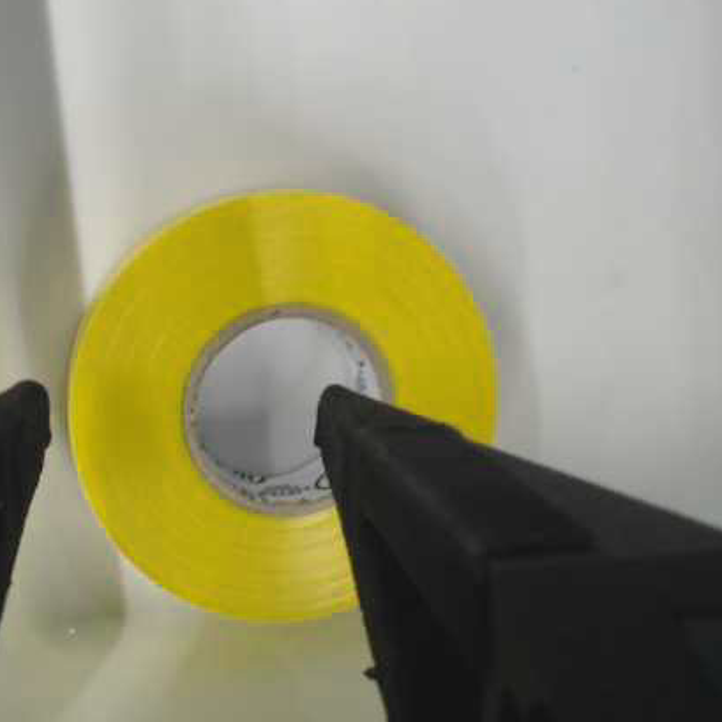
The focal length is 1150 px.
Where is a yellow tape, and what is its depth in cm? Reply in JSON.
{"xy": [281, 253], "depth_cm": 19.2}
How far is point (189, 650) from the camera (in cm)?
21.3
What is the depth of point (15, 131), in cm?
19.9
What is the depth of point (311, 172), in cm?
20.9
